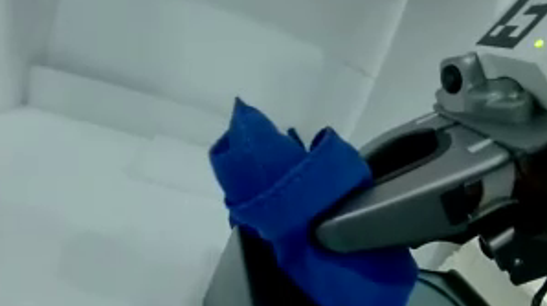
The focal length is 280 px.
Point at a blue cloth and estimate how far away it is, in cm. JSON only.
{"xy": [278, 184], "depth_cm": 12.5}
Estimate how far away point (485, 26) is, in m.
0.308
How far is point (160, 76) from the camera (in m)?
0.510
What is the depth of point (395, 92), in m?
0.492
